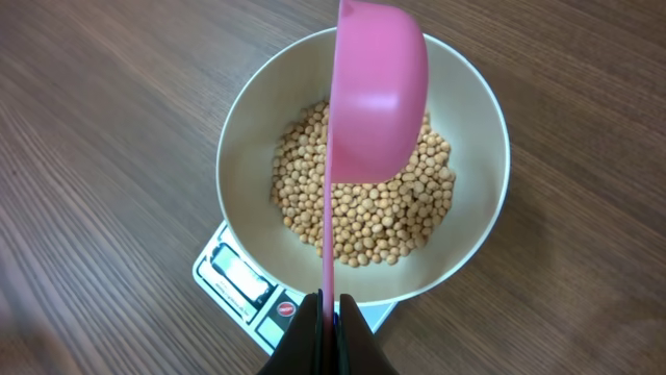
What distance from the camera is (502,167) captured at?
17.6 centimetres

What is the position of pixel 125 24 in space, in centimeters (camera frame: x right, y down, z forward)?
(-24.0, -19.0, 39.2)

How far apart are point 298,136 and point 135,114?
0.216 metres

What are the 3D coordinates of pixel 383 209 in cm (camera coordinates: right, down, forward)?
(3.6, 1.6, 22.8)

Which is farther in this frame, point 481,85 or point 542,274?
point 542,274

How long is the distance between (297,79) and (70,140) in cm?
29.7

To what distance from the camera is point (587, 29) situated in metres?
0.283

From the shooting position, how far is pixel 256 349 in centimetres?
27.9

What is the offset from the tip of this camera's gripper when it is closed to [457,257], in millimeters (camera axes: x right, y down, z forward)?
(66, 2, 80)

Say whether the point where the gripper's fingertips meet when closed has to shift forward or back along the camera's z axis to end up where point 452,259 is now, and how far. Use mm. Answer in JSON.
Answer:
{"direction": "forward", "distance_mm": 85}

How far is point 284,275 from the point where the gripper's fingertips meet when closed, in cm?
10.3

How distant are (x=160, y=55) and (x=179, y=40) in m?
0.027

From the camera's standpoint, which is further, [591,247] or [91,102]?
[91,102]

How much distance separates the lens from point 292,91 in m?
0.242

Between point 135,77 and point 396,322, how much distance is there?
36.6cm

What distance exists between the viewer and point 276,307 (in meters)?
0.266

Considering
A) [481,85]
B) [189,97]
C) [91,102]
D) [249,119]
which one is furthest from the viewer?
[91,102]

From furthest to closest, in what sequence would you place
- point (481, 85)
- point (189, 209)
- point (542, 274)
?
1. point (189, 209)
2. point (542, 274)
3. point (481, 85)

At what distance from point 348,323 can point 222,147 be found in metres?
0.163

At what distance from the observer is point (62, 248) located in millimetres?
340

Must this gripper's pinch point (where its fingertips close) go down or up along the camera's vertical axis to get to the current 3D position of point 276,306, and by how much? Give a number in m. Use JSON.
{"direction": "down", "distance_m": 0.060}

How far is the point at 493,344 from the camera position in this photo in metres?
0.245

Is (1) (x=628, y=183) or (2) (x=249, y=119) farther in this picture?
(1) (x=628, y=183)

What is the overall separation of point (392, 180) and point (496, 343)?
144 millimetres

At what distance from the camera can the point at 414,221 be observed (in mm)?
228

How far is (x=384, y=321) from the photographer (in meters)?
0.263

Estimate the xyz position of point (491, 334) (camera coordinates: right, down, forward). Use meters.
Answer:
(0.119, 0.109, 0.247)
